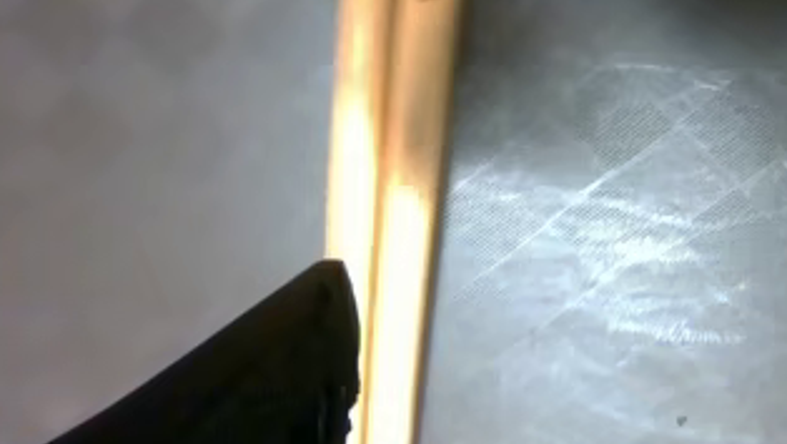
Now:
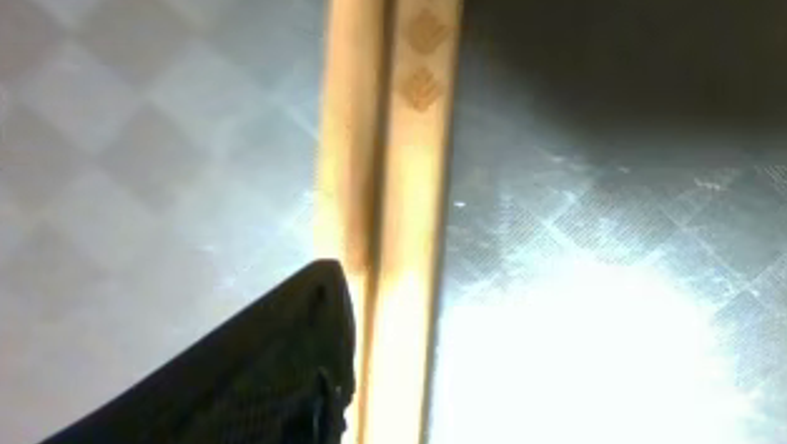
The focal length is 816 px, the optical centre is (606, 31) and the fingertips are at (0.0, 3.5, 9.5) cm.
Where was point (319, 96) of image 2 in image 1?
out of view
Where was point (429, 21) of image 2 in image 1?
out of view
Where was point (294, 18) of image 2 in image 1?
out of view
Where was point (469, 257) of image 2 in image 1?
[473, 140]
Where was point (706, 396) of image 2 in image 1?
[691, 292]
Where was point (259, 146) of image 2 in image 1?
[274, 23]
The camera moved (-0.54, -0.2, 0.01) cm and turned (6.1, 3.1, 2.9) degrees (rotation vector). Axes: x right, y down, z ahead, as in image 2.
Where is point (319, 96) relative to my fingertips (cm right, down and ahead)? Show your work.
In image 1: out of view, so can't triangulate
Depth by eye ~ 10.7 cm
Right of the camera = (x - centre x) * depth / focal length = (319 - 606) * 10.7 / 816 = -3.8 cm
Down from the camera = (y - centre y) * depth / focal length = (96 - 31) * 10.7 / 816 = 0.9 cm
Offset = (right, down, depth) - fingertips = (-3.8, 0.9, 10.7) - (0.0, 3.5, 9.5) = (-3.8, -2.6, 1.2) cm
Between the fingers? no
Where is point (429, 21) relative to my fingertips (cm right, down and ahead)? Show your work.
In image 1: out of view, so can't triangulate
Depth by eye ~ 10.2 cm
Right of the camera = (x - centre x) * depth / focal length = (429 - 606) * 10.2 / 816 = -2.2 cm
Down from the camera = (y - centre y) * depth / focal length = (21 - 31) * 10.2 / 816 = -0.1 cm
Offset = (right, down, depth) - fingertips = (-2.2, -0.1, 10.2) - (0.0, 3.5, 9.5) = (-2.2, -3.6, 0.7) cm
Between the fingers? no
